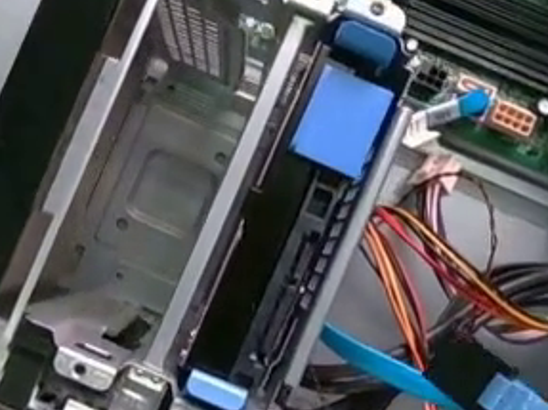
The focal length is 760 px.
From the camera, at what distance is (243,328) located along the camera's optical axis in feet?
0.701

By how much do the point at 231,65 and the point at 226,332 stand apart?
140 millimetres

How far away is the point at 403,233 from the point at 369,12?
11.3 cm

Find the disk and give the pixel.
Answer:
(266,287)

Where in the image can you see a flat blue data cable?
(495, 401)

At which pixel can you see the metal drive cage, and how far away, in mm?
(153, 178), 367 mm

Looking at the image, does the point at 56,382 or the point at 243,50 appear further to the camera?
the point at 243,50

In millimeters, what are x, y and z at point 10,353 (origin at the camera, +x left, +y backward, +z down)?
(70, -195, 40)

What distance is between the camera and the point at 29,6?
14.66 inches

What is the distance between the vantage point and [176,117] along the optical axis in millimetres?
369

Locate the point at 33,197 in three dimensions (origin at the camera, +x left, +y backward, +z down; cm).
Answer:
(6.3, -19.3, -0.2)

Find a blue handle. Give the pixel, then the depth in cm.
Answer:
(342, 117), 21.5 cm

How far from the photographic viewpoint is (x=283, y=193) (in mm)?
217

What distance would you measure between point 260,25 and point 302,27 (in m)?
0.033

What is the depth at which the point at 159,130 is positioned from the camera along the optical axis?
36.8 cm

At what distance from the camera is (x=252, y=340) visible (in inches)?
8.46

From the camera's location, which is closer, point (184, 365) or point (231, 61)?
point (184, 365)

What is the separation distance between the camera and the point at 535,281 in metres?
0.323

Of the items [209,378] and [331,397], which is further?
[331,397]

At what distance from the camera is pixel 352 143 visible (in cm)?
21.5
